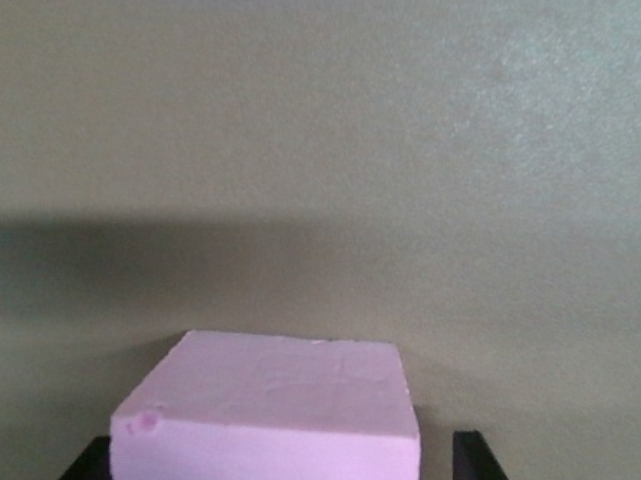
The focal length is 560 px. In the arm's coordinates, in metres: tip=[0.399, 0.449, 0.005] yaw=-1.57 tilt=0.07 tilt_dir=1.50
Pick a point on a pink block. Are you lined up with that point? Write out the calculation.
Pink block: pixel (265, 451)
Going straight down, the gripper lands at: (291, 440)
Offset right in the image ≈ 0.002 m
Offset up in the image ≈ 0.023 m
Image right, in the arm's axes = (cos(yaw), sin(yaw)) = (cos(-1.57), sin(-1.57)) = (0.001, -1.000)
Image up, in the arm's axes = (-sin(yaw), cos(yaw)) = (1.000, 0.001)
Move = offset right · image right + offset up · image up = 0.002 · (0.001, -1.000) + 0.023 · (1.000, 0.001) = (0.023, -0.002) m
Goal = tip + move = (0.399, 0.449) + (0.023, -0.002) = (0.422, 0.447) m
Length of the move = √(0.023² + (-0.002)²) = 0.023 m
Lined up (within 0.02 m)? 0.023 ≥ 0.02, so no
